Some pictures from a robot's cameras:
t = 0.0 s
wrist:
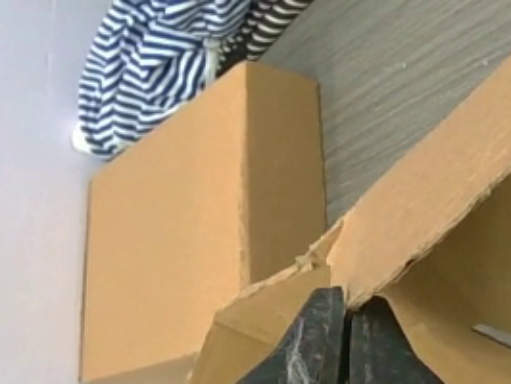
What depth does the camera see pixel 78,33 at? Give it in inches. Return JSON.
{"result_in": 29.2}

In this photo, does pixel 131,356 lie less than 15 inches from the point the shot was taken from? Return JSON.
{"result": false}

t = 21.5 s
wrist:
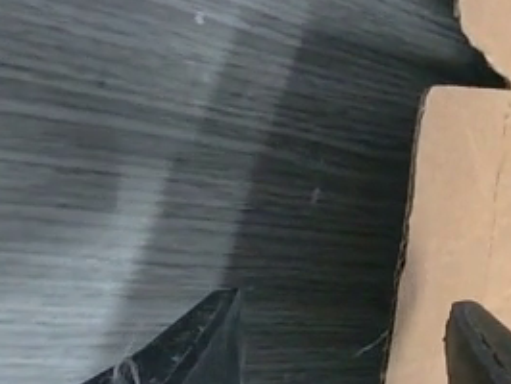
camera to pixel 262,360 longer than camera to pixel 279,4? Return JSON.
{"result": true}

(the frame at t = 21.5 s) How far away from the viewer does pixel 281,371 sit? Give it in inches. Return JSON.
{"result_in": 8.2}

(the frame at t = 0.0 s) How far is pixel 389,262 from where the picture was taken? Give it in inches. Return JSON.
{"result_in": 5.1}

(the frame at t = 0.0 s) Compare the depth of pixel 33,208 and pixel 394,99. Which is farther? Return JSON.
{"result": "pixel 33,208"}

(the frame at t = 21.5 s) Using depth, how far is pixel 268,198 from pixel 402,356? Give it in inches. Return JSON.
{"result_in": 2.0}

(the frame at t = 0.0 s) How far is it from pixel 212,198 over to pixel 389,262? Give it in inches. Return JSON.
{"result_in": 14.5}

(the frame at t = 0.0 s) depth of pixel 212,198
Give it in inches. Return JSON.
{"result_in": 19.5}

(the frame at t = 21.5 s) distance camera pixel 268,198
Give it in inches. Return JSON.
{"result_in": 7.4}

